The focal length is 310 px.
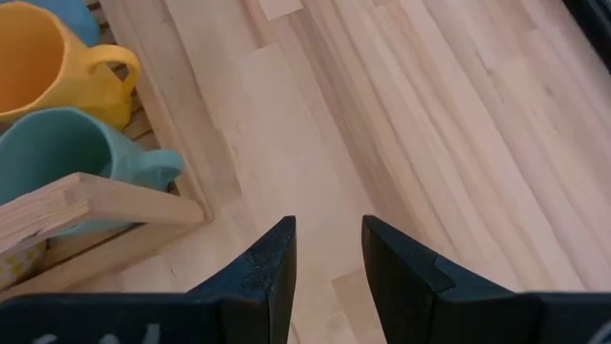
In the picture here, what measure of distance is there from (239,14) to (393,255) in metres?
0.333

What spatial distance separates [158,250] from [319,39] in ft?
0.864

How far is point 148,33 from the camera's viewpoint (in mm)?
335

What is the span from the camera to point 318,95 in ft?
1.041

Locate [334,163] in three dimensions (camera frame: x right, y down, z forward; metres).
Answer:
(0.028, -0.008, 0.304)

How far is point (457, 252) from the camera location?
0.938ft

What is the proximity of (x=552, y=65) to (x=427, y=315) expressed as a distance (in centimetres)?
36.8

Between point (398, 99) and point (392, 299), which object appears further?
point (398, 99)

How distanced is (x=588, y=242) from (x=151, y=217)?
14.48 inches

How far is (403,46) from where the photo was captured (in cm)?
32.5

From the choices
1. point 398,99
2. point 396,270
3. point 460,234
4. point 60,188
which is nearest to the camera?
point 396,270

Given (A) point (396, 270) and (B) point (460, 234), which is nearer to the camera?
(A) point (396, 270)

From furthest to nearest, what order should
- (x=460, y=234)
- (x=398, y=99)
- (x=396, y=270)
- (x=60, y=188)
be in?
(x=398, y=99)
(x=460, y=234)
(x=60, y=188)
(x=396, y=270)

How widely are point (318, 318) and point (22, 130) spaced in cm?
26.8

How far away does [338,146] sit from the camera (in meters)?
0.307

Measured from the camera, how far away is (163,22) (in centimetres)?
33.6

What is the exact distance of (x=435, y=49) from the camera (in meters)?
0.324

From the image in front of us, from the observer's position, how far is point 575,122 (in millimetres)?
306

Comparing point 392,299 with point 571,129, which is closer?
point 392,299

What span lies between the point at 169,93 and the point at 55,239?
0.578 ft

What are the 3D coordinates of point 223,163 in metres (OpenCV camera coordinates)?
(-0.080, -0.008, 0.306)

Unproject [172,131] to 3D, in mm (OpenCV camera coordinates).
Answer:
(-130, -40, 307)

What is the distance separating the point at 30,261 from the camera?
0.893 feet
